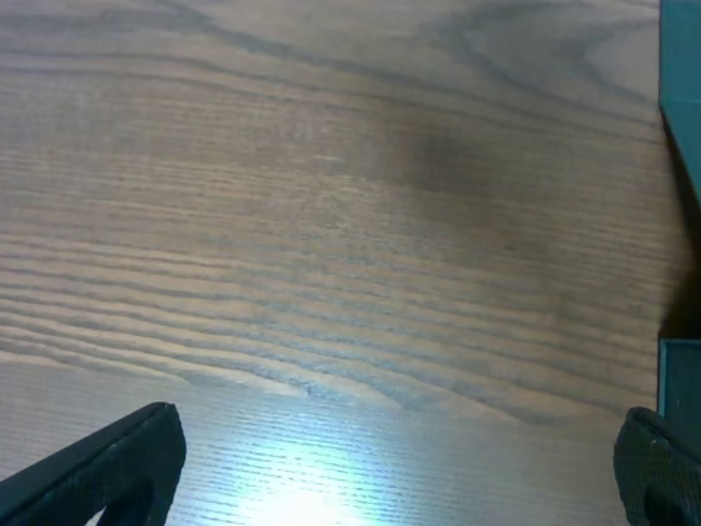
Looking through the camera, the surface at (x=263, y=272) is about 12.4 in away.
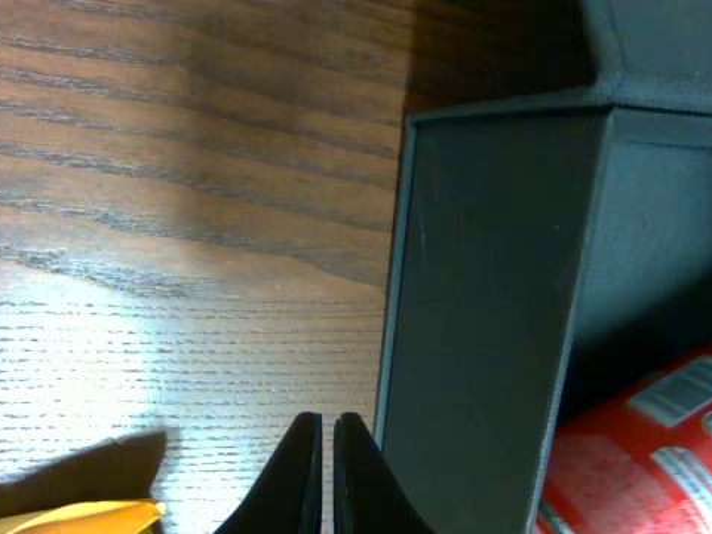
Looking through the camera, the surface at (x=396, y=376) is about 6.7 in away.
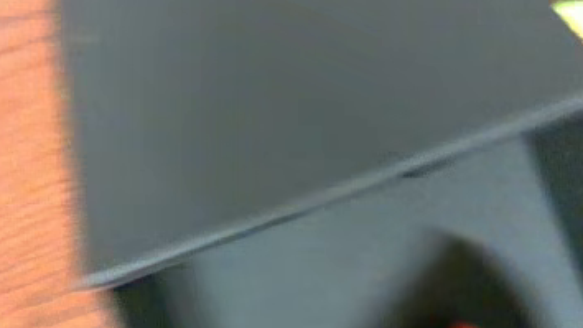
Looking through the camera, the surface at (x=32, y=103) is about 10.9 in away.
